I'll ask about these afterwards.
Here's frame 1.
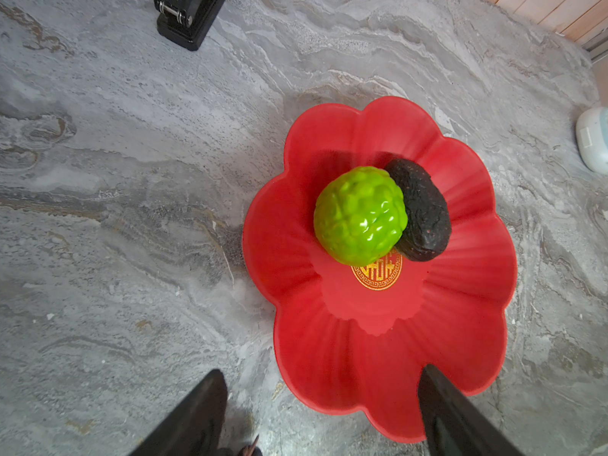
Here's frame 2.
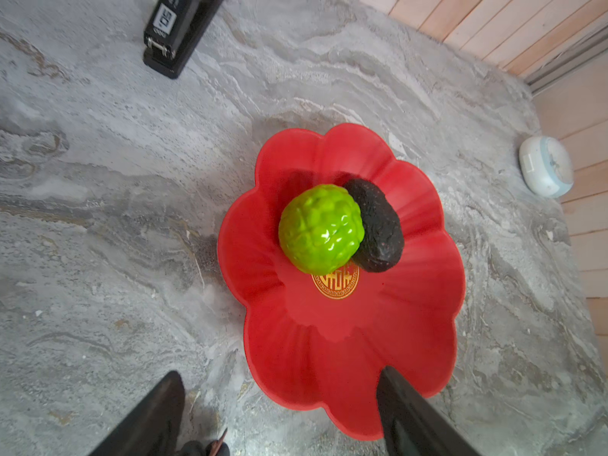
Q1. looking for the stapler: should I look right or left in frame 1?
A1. Left

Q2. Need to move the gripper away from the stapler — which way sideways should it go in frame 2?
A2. Right

